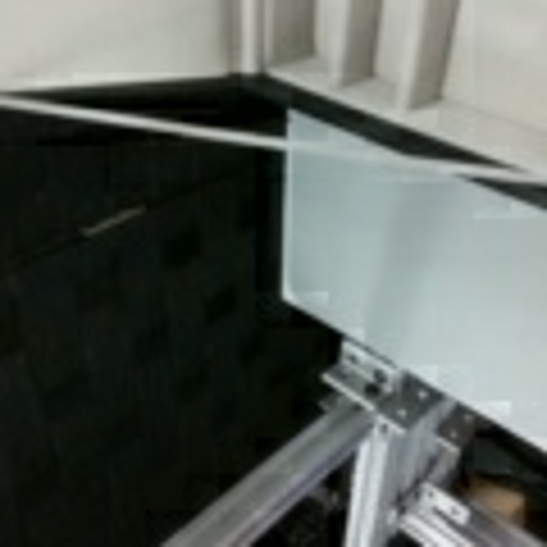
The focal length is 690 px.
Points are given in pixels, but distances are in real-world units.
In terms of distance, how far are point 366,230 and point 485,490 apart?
1.161 metres

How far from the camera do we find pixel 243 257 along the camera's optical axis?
601 millimetres

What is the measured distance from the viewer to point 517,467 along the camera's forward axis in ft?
4.840

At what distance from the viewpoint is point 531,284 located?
0.349 metres

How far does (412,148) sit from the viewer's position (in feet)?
0.744

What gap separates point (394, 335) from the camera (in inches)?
17.19

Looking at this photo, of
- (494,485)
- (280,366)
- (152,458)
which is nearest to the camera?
(152,458)

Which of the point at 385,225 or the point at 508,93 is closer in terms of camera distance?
the point at 508,93

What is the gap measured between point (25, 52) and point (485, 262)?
237 mm

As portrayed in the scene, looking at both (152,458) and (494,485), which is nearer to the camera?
(152,458)

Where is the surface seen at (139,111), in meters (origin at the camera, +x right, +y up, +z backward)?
(-0.072, 0.084, -0.319)

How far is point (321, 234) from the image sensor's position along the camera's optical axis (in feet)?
1.454

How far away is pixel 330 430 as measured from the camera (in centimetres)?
46.8

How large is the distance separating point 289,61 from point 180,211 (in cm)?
26.5

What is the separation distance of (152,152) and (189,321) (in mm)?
159

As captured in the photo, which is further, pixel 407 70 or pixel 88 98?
pixel 88 98

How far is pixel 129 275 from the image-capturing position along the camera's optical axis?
508 mm

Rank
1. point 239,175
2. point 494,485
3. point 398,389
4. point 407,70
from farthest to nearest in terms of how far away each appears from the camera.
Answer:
point 494,485 > point 239,175 > point 398,389 > point 407,70

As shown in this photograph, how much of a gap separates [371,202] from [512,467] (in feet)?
4.030

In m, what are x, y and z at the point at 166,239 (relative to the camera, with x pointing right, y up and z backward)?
(-0.098, 0.042, -0.520)

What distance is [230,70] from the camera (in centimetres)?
26.2

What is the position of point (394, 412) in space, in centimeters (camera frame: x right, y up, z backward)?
(6.8, -8.2, -48.1)

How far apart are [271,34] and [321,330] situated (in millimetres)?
522
